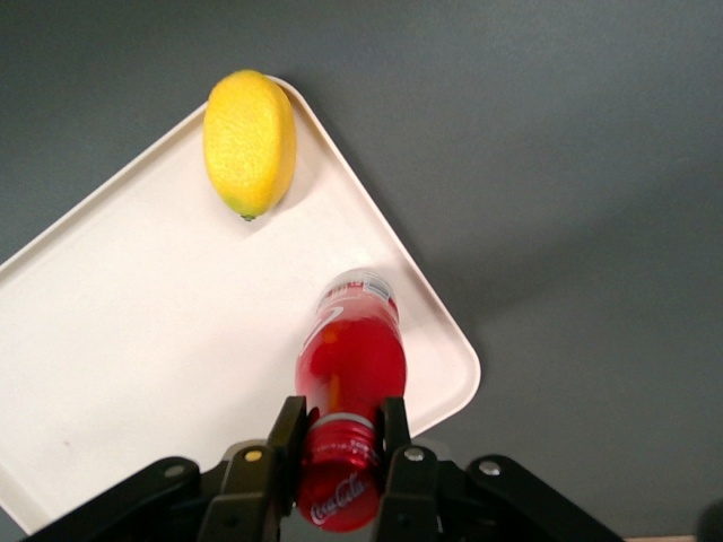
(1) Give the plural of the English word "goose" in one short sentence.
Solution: The plural of "goose" is "geese".
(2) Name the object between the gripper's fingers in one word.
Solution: Bottle
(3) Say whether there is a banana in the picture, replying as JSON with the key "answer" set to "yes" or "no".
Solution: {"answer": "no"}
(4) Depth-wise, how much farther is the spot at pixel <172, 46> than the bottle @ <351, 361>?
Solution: About 128 millimetres.
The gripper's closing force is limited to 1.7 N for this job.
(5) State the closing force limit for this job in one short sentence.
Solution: The closing force limit is 1.7 N.
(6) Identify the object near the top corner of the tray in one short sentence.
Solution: It is a yellow lemon.
